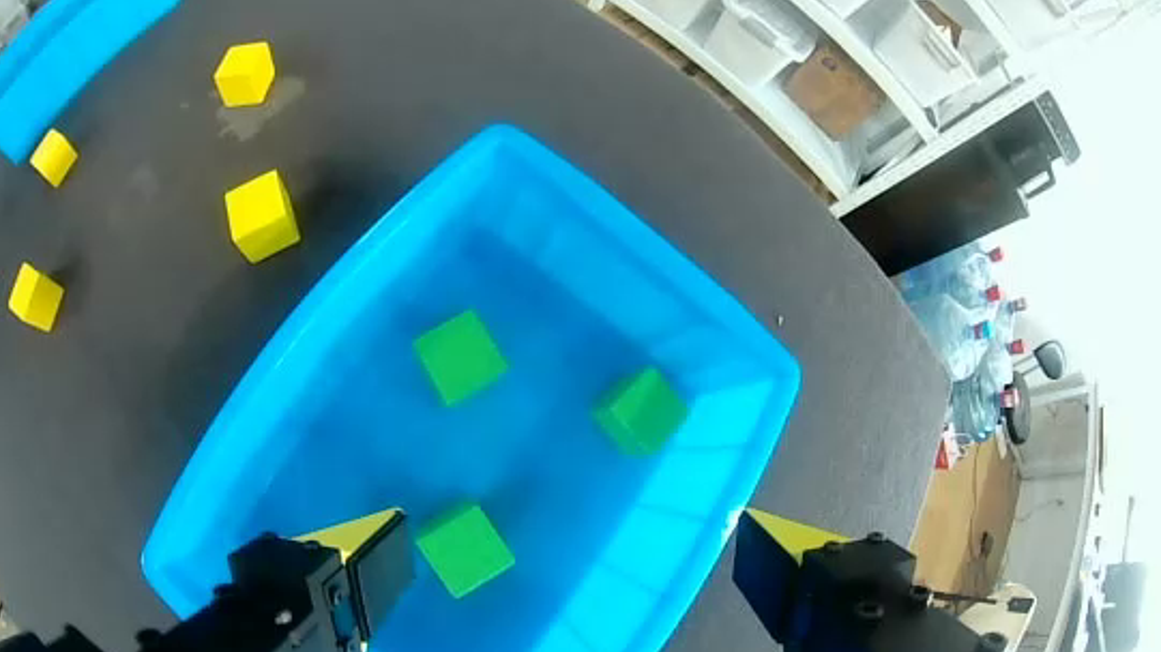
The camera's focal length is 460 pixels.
Would a small pan to the right move the yellow cube at (262, 224) closer to the edge of the picture?
A: no B: yes
B: yes
Measuring horizontal pixel position from the image's left edge, is the green cube at (458, 352) farther from that edge than the yellow cube at (262, 224)?
A: yes B: no
A: yes
Would a line sliding down from the top of the photo reach the green cube at (458, 352) before the yellow cube at (262, 224)?
A: yes B: no
B: no
